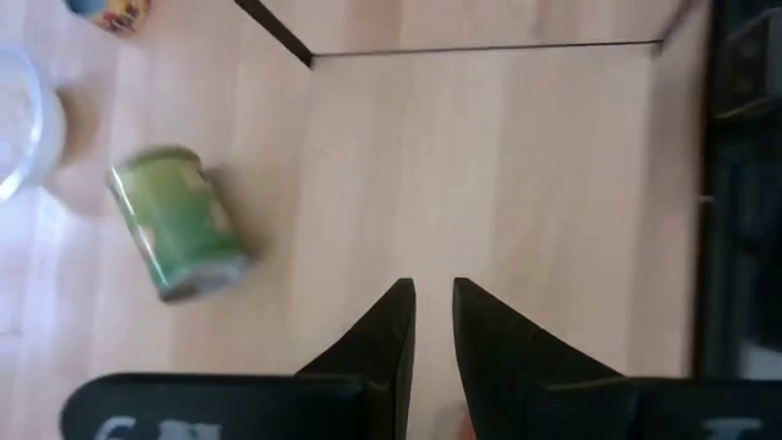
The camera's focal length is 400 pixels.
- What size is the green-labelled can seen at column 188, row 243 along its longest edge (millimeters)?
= 112
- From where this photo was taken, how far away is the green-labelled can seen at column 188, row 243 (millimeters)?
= 266
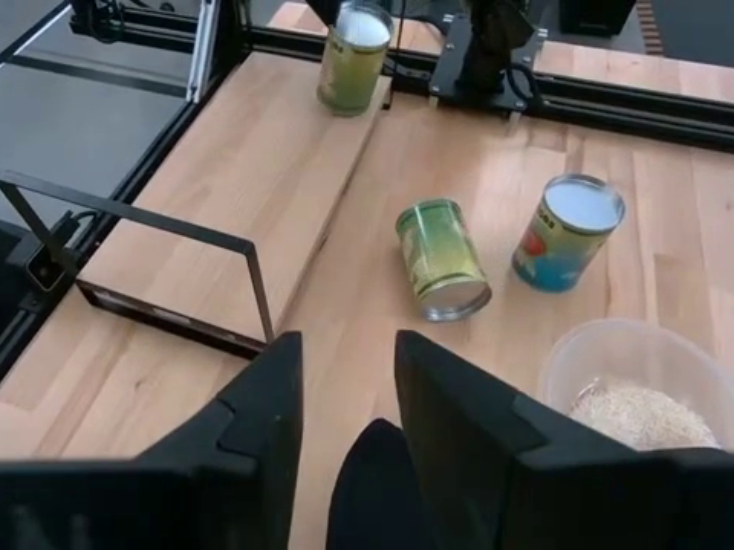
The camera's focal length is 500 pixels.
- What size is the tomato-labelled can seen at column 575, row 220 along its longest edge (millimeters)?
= 113
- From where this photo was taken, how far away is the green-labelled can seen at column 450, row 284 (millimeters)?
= 424
